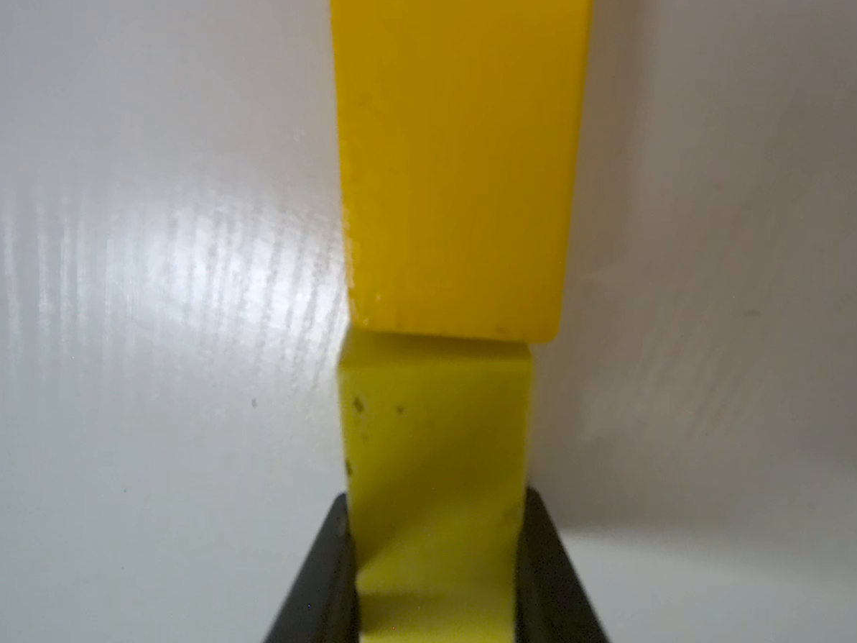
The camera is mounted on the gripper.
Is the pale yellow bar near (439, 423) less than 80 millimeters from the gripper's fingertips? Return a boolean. true
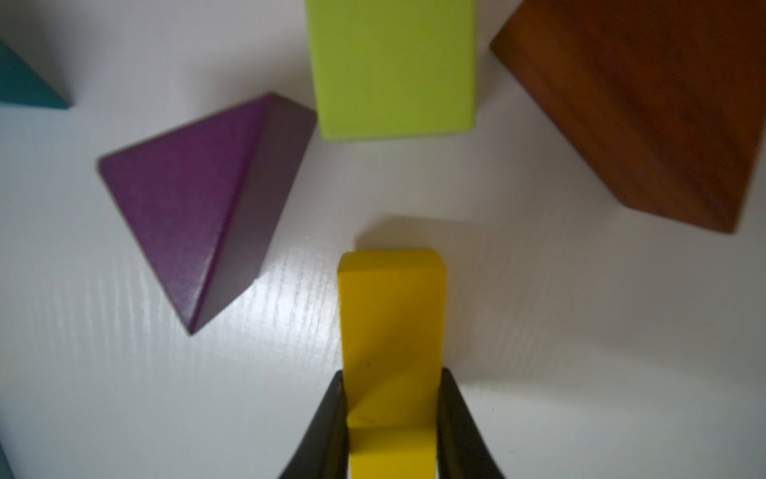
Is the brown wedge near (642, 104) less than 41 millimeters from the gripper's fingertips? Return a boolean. false
